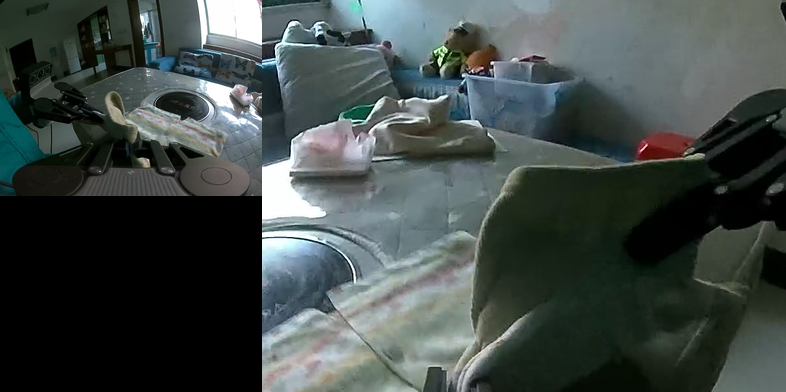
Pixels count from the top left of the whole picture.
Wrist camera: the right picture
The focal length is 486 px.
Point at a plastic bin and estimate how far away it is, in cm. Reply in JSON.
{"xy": [520, 101], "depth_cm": 184.4}
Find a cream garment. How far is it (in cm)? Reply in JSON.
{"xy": [559, 273], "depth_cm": 18.5}
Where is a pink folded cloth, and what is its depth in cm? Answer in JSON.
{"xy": [331, 153], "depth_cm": 69.3}
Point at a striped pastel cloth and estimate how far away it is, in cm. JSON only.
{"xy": [325, 358], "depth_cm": 33.5}
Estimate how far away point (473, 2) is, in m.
2.120
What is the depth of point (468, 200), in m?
0.622
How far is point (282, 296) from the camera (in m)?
0.432
